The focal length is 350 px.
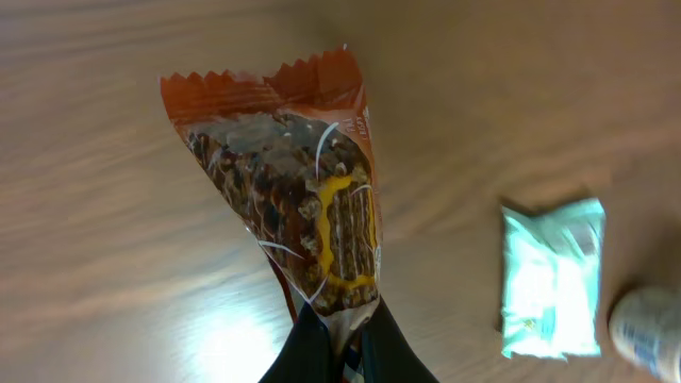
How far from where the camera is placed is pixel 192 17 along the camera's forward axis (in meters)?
0.26

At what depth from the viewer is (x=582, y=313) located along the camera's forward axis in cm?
27.8

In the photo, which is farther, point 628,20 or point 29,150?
point 628,20

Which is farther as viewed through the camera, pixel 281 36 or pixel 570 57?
pixel 570 57

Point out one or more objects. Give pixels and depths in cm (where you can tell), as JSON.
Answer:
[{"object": "orange-red wrapper", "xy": [303, 197]}, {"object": "mint-green packet", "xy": [551, 279], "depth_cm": 27.3}]

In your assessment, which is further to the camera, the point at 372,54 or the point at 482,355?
the point at 482,355

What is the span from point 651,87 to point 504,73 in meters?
0.14

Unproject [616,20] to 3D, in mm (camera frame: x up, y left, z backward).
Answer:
(146, -240, -294)

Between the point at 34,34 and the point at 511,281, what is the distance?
1.359ft

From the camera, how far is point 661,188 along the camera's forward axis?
0.31 m

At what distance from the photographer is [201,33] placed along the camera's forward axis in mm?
258

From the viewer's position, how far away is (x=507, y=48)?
0.29 metres

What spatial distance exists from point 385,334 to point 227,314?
9.58 inches

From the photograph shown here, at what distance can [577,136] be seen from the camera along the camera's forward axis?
29.8 centimetres

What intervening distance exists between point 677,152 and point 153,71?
45.1cm

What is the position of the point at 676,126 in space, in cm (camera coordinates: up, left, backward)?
(5.7, -30.4, -30.7)

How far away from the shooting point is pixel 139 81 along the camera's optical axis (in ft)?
0.84

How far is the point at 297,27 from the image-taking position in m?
0.27
